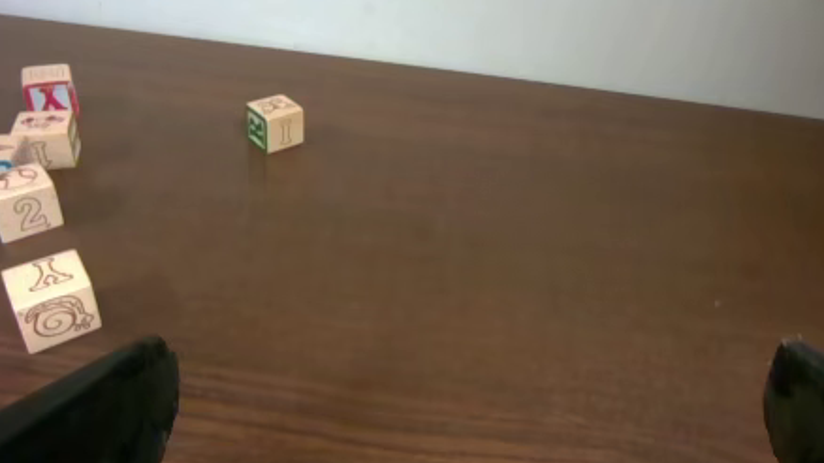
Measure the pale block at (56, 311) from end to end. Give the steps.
Physical span: about 3.9 cm
Endpoints: (40, 260), (66, 340)
Span in pixels = sqrt((66 - 40)^2 + (340 - 260)^2) = 84 px
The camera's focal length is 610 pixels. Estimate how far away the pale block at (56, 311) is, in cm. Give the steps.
Depth = focal length * physical span / span in pixels = 610 * 3.9 / 84 = 28.3 cm
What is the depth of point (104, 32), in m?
0.595
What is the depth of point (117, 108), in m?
0.475
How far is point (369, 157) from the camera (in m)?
0.463
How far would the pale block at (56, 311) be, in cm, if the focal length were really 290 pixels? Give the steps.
Depth = focal length * physical span / span in pixels = 290 * 3.9 / 84 = 13.5 cm
